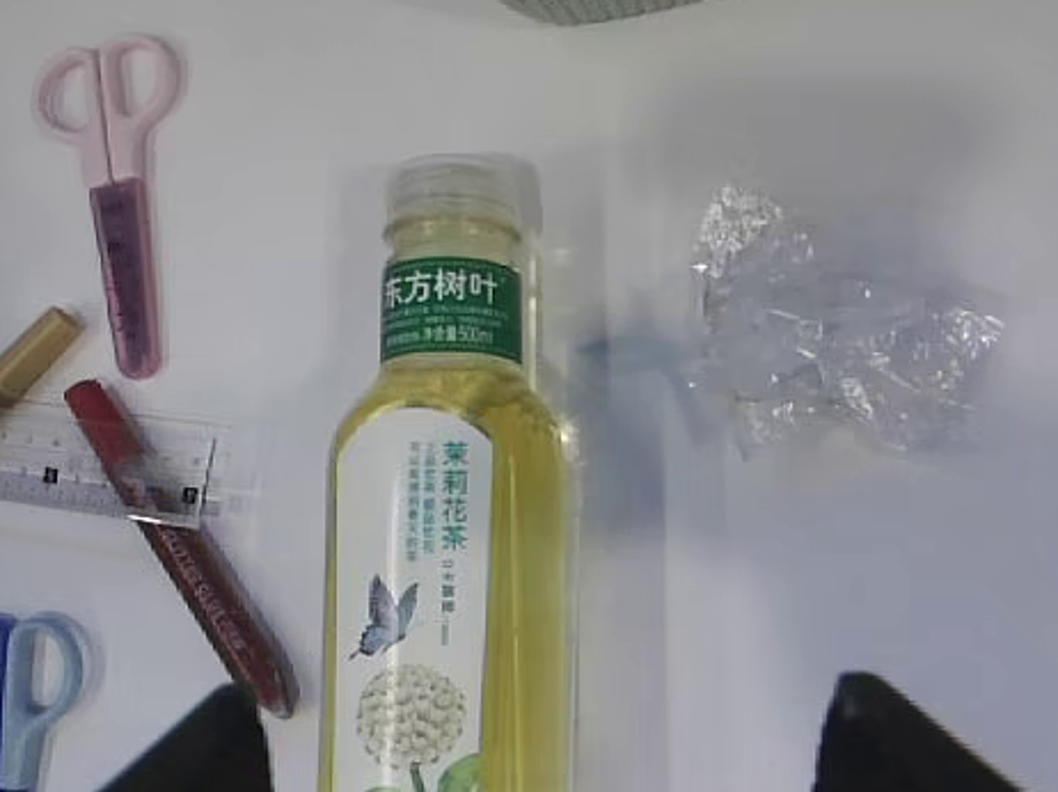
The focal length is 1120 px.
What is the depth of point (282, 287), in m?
0.375
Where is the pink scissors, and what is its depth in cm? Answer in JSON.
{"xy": [113, 138], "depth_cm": 39.6}
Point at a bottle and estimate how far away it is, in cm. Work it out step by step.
Location: (447, 637)
Opposite edges: (329, 535), (567, 543)
Span in pixels = sqrt((567 - 329)**2 + (543 - 535)**2) = 238 px
Real span ~ 6.5 cm
Distance = focal length * real span / span in pixels = 1120 * 6.5 / 238 = 30.6 cm
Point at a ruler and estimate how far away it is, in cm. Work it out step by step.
Location: (35, 458)
Opposite edges: (8, 500), (21, 405)
Span in pixels = sqrt((21 - 8)**2 + (500 - 405)**2) = 96 px
Real span ~ 3.3 cm
Distance = focal length * real span / span in pixels = 1120 * 3.3 / 96 = 38.5 cm
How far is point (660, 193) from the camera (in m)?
0.351
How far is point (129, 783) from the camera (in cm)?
9.4
